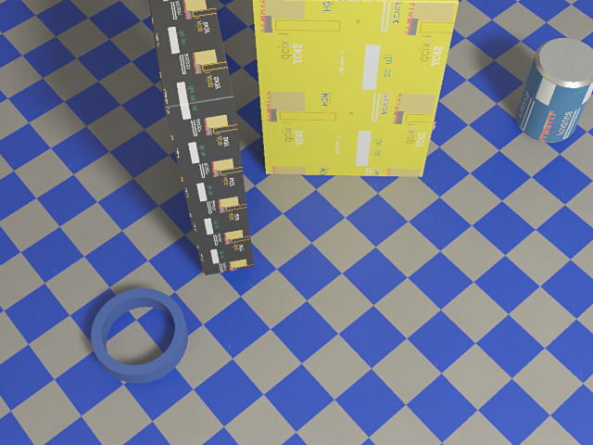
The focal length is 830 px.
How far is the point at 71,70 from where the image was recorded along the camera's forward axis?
107.1 centimetres

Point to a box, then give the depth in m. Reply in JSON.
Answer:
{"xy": [204, 130], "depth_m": 0.698}

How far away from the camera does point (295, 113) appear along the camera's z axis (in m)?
0.884

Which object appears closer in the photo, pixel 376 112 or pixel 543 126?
pixel 376 112

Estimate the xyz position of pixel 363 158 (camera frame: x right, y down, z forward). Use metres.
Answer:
(0.077, -0.073, 0.952)

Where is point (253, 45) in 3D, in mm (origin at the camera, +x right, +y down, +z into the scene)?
(-57, -233, 1090)

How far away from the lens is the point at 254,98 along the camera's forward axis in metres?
1.044

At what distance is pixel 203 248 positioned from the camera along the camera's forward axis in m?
0.865

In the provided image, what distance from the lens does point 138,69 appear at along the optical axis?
1071mm

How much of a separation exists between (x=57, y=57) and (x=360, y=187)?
439mm

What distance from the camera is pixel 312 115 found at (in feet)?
2.907

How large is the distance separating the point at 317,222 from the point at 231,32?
0.315 m

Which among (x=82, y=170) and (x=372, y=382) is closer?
(x=372, y=382)

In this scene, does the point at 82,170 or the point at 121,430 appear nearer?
the point at 121,430

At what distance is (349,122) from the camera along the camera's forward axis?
895 mm

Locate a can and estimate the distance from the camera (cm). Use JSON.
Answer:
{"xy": [557, 89], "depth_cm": 91.9}

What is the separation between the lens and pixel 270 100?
34.13 inches

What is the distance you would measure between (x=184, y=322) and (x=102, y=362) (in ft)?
0.300
